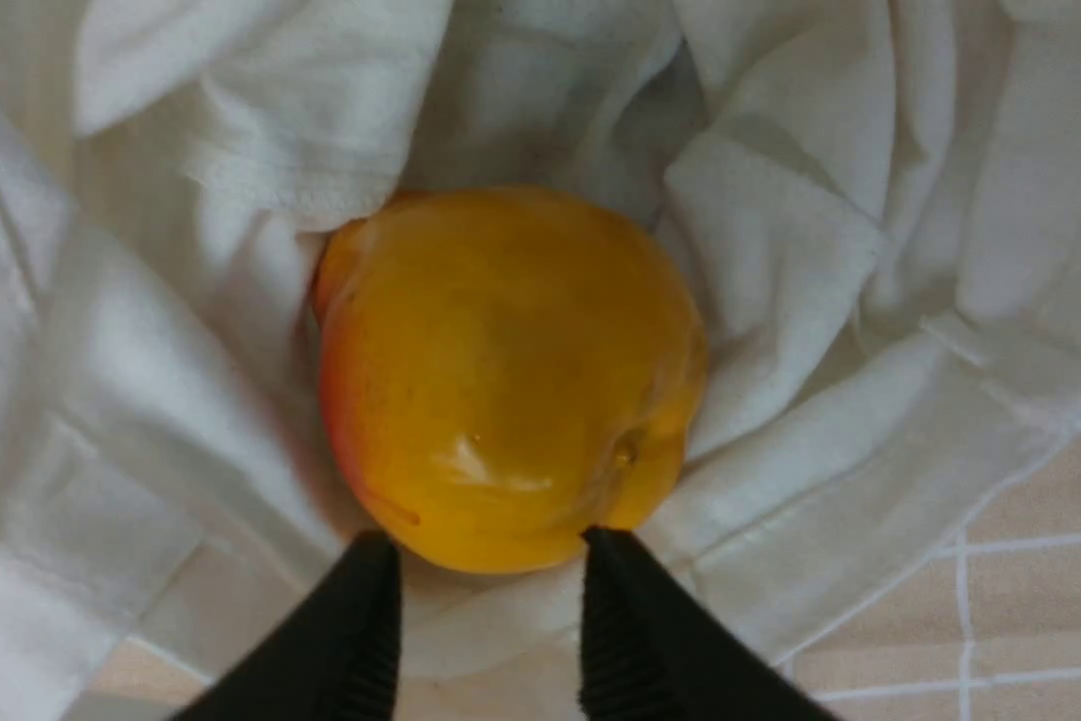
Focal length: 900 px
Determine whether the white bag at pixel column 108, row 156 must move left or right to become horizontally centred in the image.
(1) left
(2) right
2
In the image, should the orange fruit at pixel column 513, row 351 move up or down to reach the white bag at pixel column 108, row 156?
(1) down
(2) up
2
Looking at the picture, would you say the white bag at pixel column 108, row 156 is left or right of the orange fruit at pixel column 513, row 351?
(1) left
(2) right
1
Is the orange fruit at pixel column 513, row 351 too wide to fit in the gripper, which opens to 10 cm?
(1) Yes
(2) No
2
